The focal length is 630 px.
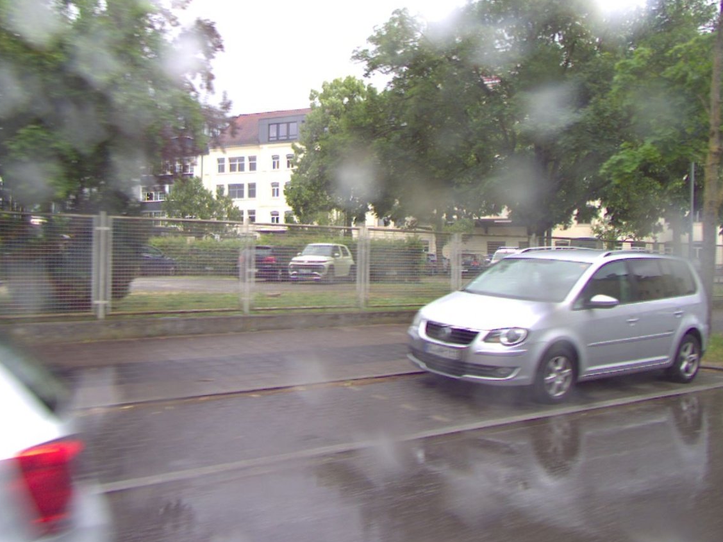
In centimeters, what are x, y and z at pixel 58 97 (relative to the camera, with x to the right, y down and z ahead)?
(-459, -253, 897)

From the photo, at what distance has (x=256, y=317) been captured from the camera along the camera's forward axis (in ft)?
35.6

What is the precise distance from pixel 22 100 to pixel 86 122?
1.05 meters

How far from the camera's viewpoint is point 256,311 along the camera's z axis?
10.8 metres

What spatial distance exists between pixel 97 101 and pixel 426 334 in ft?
18.2

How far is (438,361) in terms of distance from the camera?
730 centimetres

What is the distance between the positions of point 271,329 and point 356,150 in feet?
40.5

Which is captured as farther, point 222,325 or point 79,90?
point 222,325

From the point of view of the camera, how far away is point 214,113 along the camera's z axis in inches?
444

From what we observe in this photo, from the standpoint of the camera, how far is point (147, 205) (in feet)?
38.4

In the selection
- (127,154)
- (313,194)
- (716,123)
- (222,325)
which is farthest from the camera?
(313,194)

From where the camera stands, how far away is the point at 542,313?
7167 mm

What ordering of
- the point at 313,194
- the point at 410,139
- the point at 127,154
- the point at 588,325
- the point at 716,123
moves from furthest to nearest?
the point at 313,194
the point at 410,139
the point at 716,123
the point at 127,154
the point at 588,325

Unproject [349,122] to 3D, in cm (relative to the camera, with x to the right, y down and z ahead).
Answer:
(-45, -470, 2072)

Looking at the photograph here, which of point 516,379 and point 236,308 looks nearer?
point 516,379

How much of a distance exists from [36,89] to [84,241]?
2734 mm

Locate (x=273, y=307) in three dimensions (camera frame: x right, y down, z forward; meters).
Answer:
(-1.59, 0.63, 11.15)

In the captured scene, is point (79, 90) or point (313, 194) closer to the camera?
point (79, 90)

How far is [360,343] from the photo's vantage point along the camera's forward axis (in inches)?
383

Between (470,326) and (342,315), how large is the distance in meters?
5.12

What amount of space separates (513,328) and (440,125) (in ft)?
46.9

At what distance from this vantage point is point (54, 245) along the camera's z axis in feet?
34.3

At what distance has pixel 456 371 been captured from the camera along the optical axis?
7.16 m
